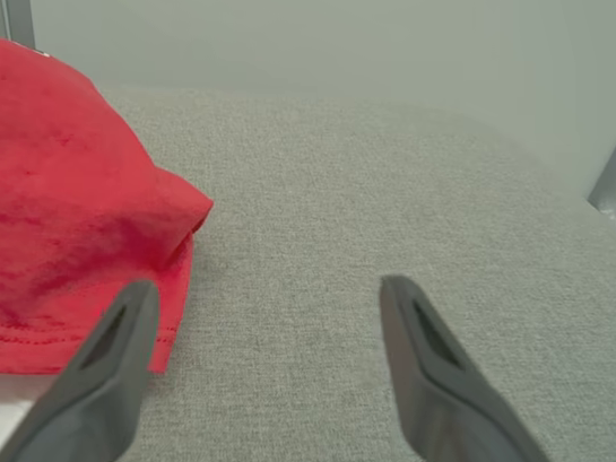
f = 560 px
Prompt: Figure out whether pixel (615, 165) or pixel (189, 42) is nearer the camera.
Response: Pixel (189, 42) sits closer.

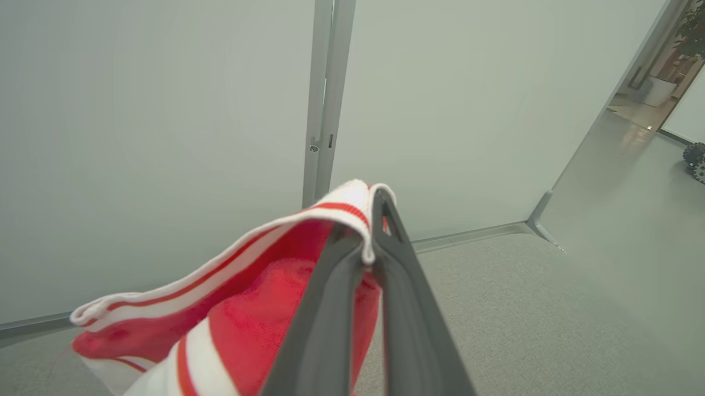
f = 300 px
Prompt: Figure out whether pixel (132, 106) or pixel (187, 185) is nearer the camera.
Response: Pixel (132, 106) sits closer.

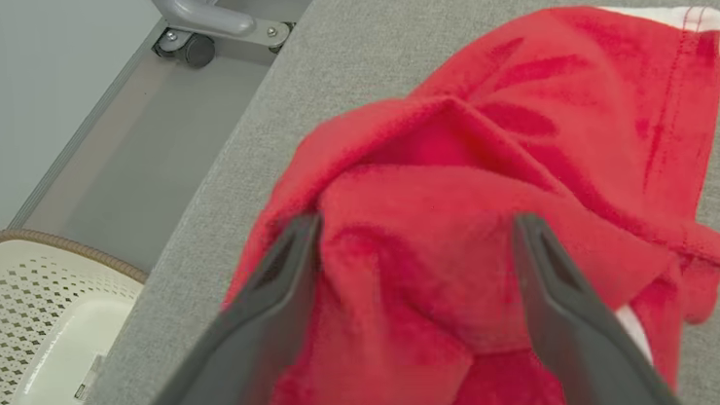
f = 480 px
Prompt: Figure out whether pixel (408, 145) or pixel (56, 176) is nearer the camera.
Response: Pixel (408, 145) sits closer.

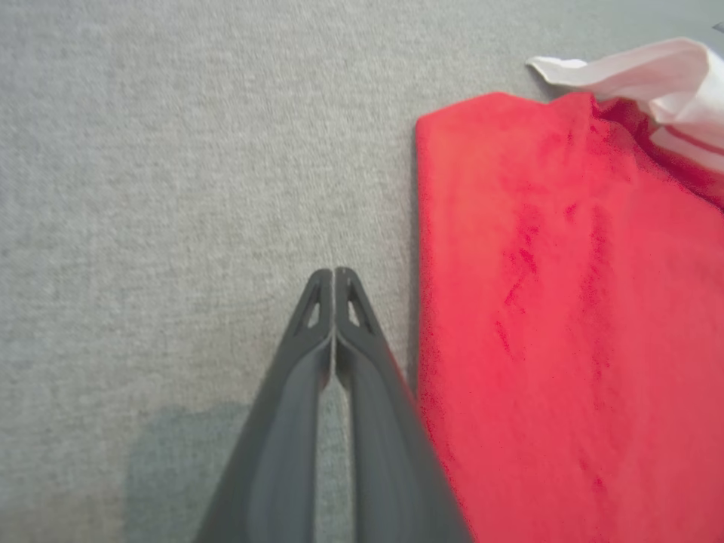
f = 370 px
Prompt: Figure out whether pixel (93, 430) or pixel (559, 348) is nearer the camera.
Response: Pixel (93, 430) sits closer.

